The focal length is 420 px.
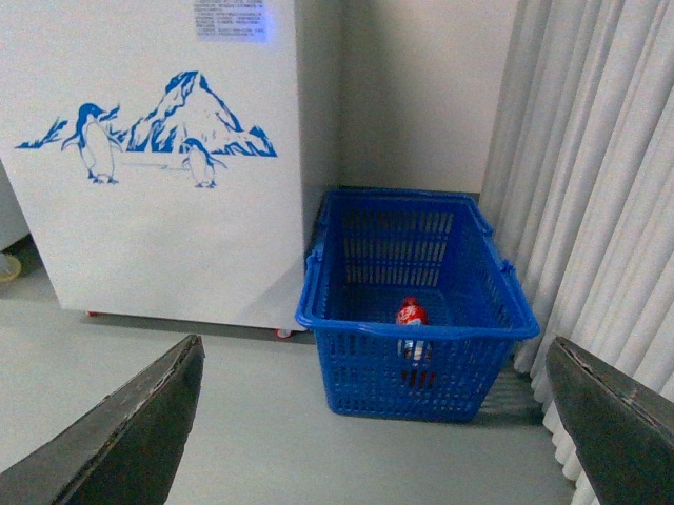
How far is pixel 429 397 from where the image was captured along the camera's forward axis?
0.69m

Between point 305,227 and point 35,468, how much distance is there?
0.67m

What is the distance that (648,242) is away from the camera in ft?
1.51

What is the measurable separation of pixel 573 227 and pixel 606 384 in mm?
614

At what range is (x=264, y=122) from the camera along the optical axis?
606 mm

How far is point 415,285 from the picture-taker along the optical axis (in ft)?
3.36

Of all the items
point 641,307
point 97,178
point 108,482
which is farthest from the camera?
point 97,178

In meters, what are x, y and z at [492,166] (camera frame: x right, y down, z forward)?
(0.345, -0.203, 0.931)

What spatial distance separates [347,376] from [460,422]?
0.753ft

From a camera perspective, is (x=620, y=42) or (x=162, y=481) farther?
(x=620, y=42)

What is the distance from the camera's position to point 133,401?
0.247ft

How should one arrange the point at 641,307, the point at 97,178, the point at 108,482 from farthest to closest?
the point at 97,178 → the point at 641,307 → the point at 108,482

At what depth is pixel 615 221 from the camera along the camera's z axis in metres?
0.52

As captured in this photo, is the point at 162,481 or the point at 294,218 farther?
the point at 294,218

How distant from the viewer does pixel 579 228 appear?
604 millimetres

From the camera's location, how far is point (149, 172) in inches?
25.86

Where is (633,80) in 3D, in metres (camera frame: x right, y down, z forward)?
(0.342, -0.205, 0.479)

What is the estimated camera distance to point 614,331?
51.8cm

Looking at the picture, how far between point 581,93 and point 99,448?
0.70 m

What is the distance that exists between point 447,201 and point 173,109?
0.57m

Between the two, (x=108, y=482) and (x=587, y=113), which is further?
(x=587, y=113)

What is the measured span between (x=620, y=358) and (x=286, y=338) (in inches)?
23.20

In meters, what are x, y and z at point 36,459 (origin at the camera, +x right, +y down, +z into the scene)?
(-0.046, 0.031, 0.064)
